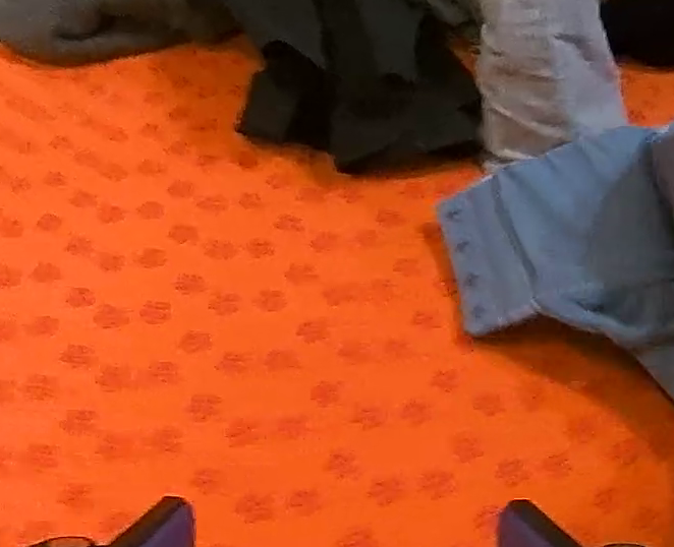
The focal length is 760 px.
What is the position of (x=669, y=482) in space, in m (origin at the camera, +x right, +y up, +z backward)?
(0.123, -0.076, -0.255)

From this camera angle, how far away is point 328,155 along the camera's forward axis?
35.9 cm

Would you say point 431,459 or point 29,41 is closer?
point 431,459

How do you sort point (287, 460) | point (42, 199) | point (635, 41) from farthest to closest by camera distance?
point (635, 41), point (42, 199), point (287, 460)

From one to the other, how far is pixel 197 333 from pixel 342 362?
0.184ft

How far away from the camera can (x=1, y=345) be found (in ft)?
0.89

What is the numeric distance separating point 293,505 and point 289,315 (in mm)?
79

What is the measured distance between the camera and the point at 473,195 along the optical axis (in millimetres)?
308

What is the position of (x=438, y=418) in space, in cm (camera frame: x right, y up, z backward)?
(3.6, -5.2, -26.7)

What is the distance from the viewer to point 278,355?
28.0 cm

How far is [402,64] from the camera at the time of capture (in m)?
0.33

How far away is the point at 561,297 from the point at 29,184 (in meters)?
0.24

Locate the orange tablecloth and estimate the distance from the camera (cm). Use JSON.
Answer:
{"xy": [156, 333], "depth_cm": 28.2}

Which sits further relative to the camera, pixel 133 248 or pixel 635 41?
pixel 635 41

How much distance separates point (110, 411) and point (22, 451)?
0.114 feet

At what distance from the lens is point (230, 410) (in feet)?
0.86

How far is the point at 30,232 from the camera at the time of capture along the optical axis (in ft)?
1.02

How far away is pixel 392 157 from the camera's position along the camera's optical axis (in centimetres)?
34.4
